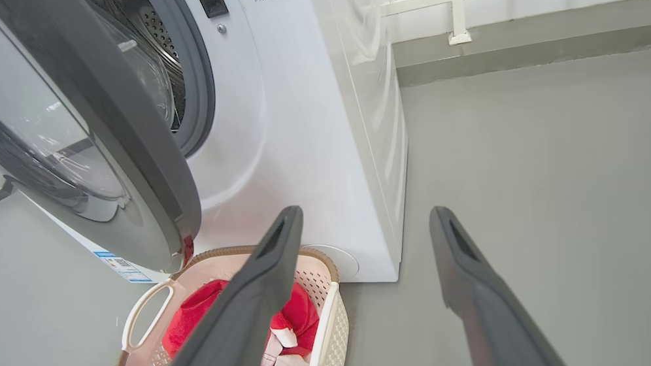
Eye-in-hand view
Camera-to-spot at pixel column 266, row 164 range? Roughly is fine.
The photo places the spot at pixel column 266, row 164 at a depth of 0.42 meters.
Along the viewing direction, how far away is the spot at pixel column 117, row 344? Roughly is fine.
Along the camera's viewing axis, the spot at pixel column 117, row 344 is 0.69 meters out.
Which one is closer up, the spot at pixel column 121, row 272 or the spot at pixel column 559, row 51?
In the depth comparison of the spot at pixel column 121, row 272 and the spot at pixel column 559, row 51, the closer one is the spot at pixel column 121, row 272.
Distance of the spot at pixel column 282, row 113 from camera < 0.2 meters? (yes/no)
No.
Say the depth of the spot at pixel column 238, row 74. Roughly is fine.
The distance between the lens and the spot at pixel column 238, row 74 is 0.37 meters.
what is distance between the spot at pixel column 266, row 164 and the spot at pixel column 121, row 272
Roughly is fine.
distance from the spot at pixel column 266, row 164 to the spot at pixel column 121, row 272 is roughly 0.55 meters
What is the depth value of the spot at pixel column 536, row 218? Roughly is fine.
The z-distance from the camera to the spot at pixel column 536, row 218 is 0.58 meters.
